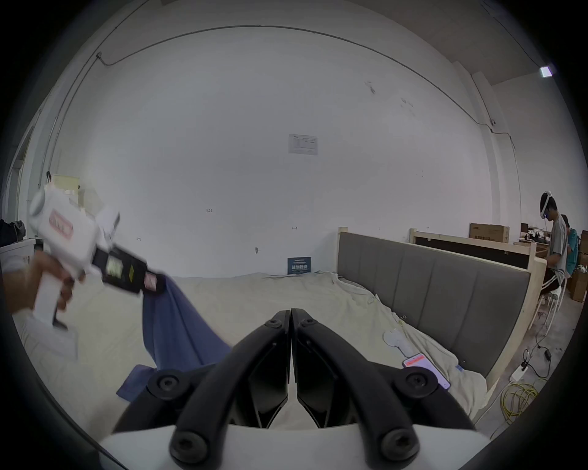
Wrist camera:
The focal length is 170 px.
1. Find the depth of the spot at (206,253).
1146 mm
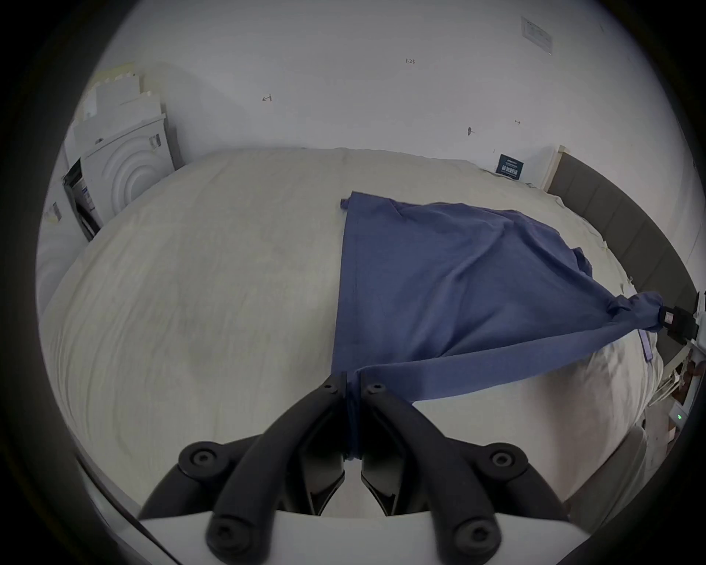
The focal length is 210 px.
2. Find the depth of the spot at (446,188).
510 mm
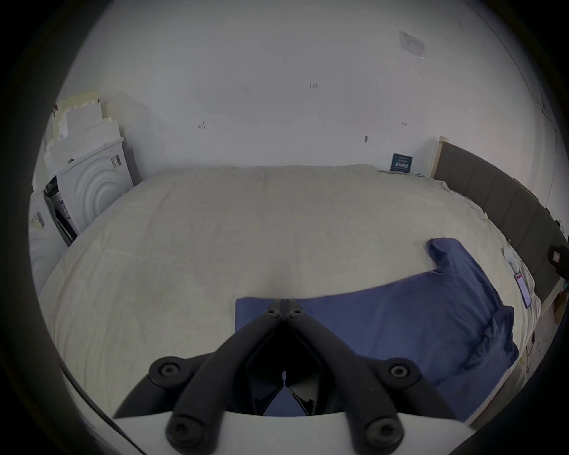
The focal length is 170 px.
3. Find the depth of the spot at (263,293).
277 mm
